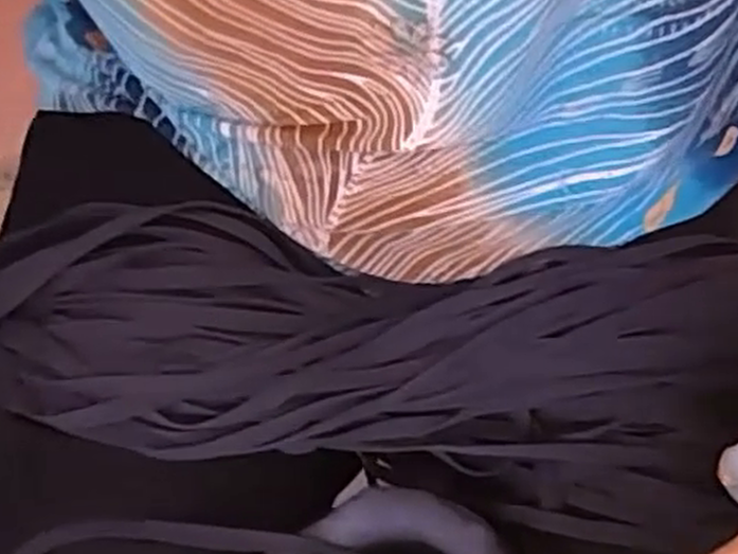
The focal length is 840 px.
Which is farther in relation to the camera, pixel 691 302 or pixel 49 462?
pixel 49 462

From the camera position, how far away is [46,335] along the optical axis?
0.311m

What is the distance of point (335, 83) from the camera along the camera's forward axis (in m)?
0.296

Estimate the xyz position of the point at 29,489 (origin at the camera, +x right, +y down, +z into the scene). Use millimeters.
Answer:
(-141, 89, 348)

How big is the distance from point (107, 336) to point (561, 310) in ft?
0.560

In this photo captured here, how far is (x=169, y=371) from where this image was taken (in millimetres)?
308

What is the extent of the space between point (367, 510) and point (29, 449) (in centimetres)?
14.7

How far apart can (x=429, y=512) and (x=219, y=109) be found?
0.167m

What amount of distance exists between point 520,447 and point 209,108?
17.5 centimetres

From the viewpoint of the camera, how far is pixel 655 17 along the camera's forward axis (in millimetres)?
249

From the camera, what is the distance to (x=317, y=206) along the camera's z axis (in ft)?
1.097

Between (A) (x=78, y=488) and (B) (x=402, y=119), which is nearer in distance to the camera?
(B) (x=402, y=119)

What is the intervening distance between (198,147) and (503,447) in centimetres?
16.9

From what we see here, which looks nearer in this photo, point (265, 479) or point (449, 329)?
point (449, 329)

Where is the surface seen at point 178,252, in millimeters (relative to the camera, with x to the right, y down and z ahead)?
(-73, -9, 327)

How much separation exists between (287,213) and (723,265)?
0.170 m

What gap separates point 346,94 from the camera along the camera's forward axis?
29.8 centimetres

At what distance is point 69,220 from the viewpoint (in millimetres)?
329

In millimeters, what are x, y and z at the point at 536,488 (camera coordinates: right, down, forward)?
(66, 83, 322)

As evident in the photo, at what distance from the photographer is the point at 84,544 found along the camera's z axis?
30.5 centimetres

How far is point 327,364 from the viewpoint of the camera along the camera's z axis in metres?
0.321
